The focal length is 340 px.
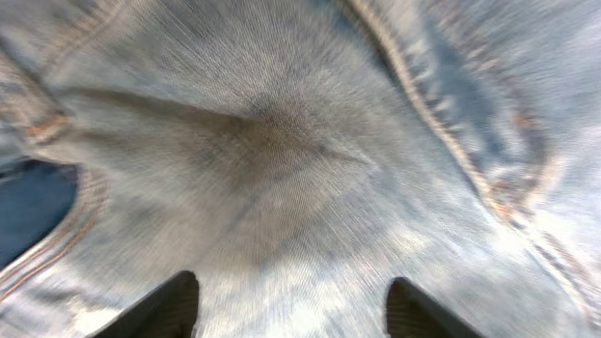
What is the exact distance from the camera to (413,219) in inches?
5.83

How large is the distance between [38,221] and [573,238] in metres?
0.238

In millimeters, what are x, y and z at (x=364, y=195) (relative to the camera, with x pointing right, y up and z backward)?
(27, -11, -143)

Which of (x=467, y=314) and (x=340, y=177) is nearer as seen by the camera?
(x=340, y=177)

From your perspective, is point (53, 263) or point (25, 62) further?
point (53, 263)

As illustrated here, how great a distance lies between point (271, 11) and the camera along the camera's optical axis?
117 millimetres

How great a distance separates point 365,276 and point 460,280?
4.6 centimetres

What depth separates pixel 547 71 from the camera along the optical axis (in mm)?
129

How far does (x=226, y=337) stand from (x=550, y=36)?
0.624 feet

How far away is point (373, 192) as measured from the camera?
143mm

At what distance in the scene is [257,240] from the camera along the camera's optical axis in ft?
0.487

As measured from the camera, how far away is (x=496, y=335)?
6.87 inches

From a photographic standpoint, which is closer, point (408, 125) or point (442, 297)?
point (408, 125)

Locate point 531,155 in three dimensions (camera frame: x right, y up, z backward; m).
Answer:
(0.096, 0.006, -0.140)

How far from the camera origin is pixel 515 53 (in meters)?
0.126

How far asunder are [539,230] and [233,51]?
6.06 inches

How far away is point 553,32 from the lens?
0.406ft

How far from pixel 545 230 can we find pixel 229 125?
0.484ft

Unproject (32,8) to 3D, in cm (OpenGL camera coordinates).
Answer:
(-9.2, 5.5, -11.3)

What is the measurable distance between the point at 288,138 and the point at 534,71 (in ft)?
0.318

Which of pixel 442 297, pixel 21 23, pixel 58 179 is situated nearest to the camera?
pixel 21 23

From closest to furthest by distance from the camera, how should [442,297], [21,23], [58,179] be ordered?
1. [21,23]
2. [58,179]
3. [442,297]

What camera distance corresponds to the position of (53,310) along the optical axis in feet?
0.516
